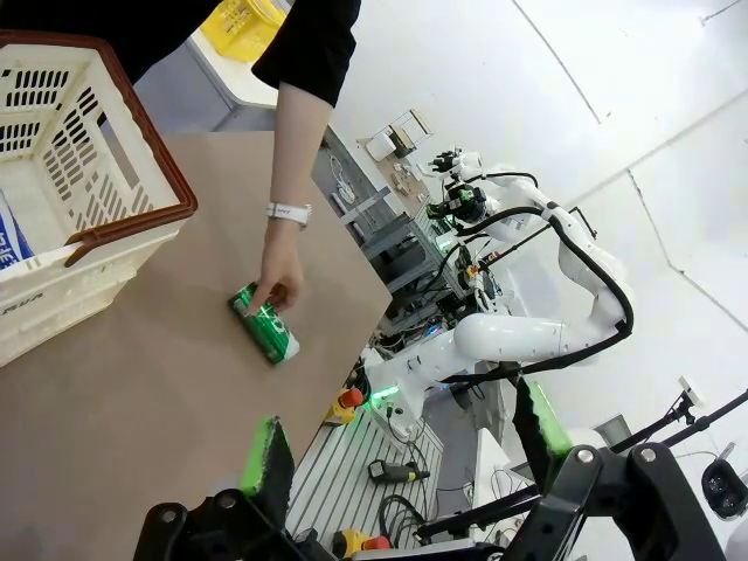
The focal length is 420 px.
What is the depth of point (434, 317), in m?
3.015
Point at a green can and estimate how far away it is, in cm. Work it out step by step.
Pixel: (269, 330)
Edge pixels: (240, 290), (288, 358)
Size in the image = sqrt((288 - 240)^2 + (358 - 290)^2) = 83 px
Physical size ≈ 13.2 cm
Distance = focal length * physical size / size in the image = 420 * 13.2 / 83 = 66.8 cm
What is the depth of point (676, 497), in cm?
7.1
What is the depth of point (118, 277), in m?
0.382
